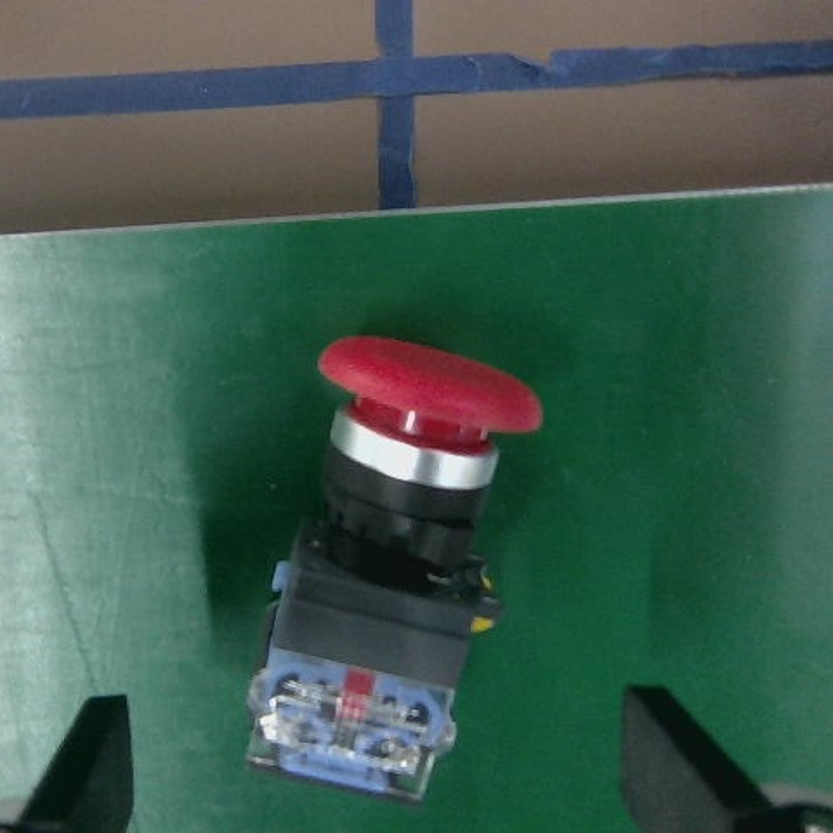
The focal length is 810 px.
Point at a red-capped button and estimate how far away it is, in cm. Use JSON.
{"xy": [417, 391], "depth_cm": 14.5}
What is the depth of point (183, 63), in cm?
21.9
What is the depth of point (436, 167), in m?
0.223
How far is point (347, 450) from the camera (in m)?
0.150
